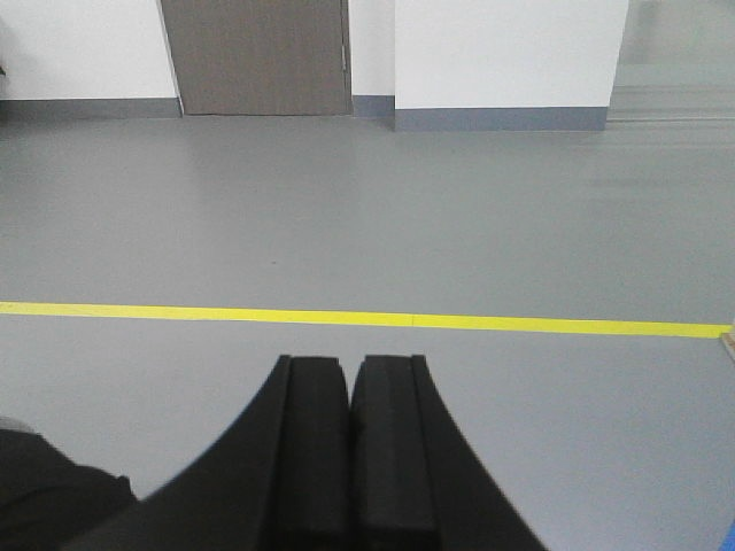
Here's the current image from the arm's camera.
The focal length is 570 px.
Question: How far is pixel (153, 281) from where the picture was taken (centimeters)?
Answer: Around 177.3 cm.

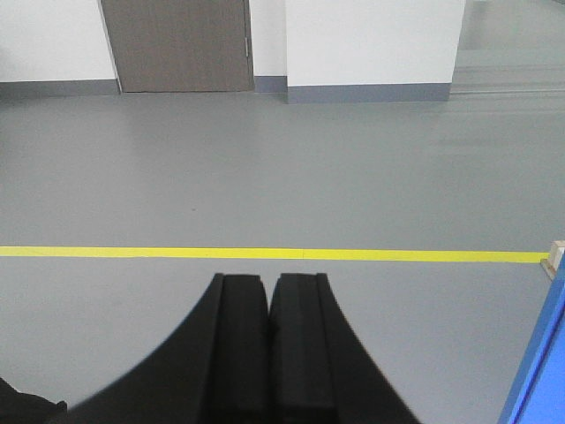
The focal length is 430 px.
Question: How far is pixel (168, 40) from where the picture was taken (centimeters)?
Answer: Around 284.1 cm.

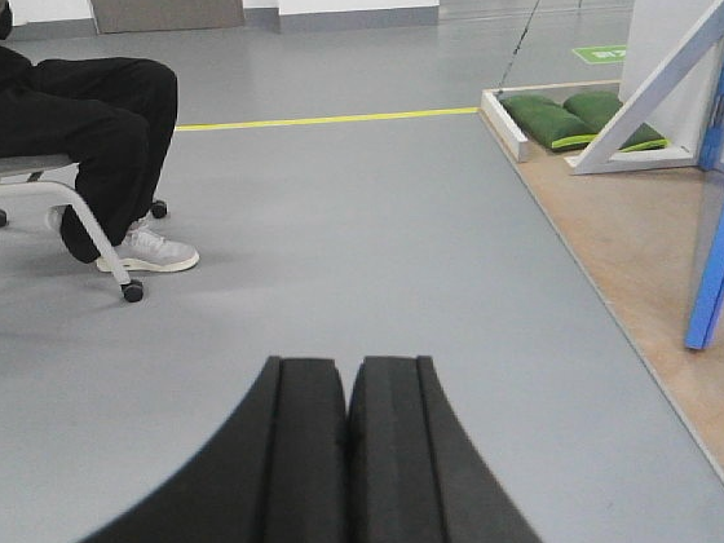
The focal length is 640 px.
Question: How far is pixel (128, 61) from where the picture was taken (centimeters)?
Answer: Around 159.2 cm.

